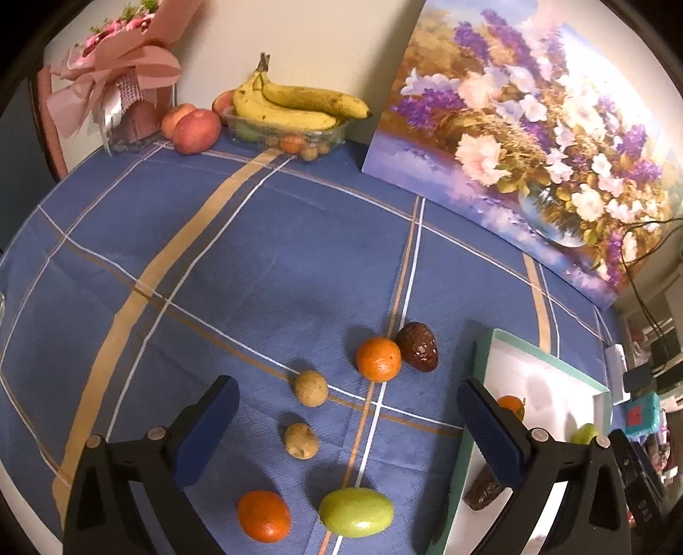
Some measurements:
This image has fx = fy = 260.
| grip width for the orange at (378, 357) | 34 millimetres |
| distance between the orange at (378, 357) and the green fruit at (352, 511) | 112 millimetres |
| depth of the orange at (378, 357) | 189 millimetres |
